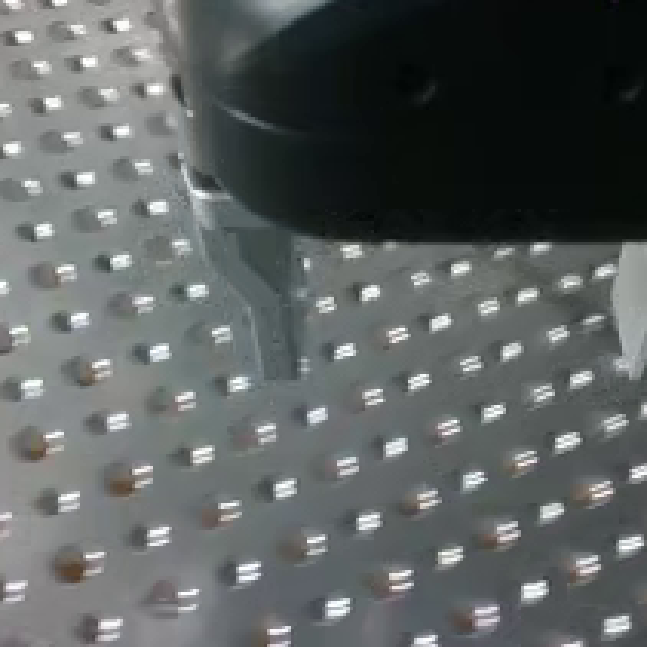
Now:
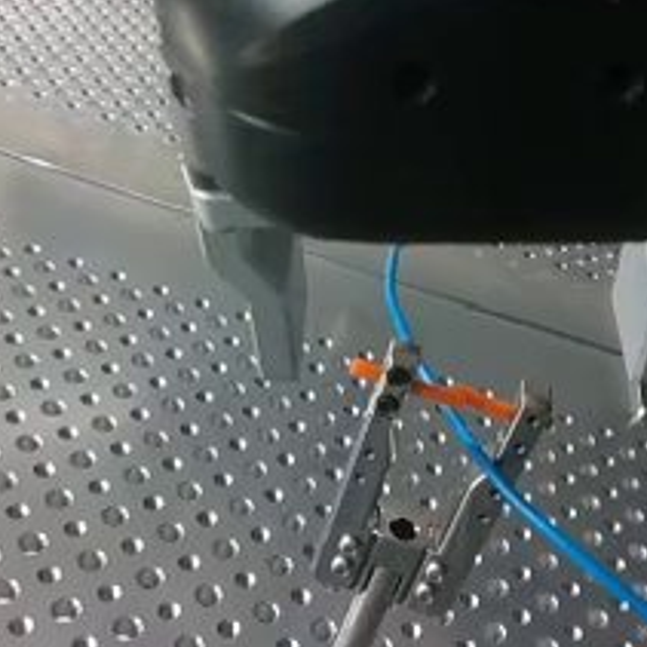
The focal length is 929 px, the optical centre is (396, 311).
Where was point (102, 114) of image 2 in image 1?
out of view
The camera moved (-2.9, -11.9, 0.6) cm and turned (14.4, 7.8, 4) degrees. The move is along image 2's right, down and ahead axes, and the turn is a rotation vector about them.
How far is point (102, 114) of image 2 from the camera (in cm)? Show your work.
Same point in image 1: out of view, so can't triangulate
Depth: about 54.0 cm
